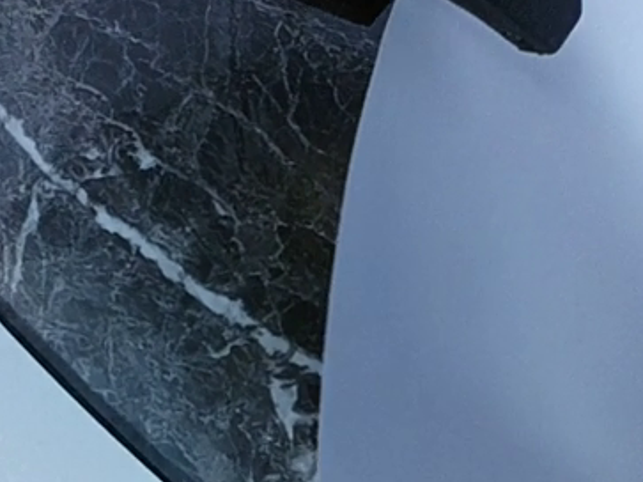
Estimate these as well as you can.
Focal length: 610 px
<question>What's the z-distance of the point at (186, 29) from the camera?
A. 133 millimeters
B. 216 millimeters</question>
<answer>B</answer>
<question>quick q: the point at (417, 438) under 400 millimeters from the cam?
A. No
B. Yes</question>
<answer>B</answer>
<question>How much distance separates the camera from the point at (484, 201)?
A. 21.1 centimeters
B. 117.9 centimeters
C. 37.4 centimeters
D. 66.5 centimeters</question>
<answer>A</answer>
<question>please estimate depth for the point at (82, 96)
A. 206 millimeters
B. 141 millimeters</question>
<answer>A</answer>
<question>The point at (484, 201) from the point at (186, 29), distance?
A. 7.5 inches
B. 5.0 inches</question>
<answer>B</answer>
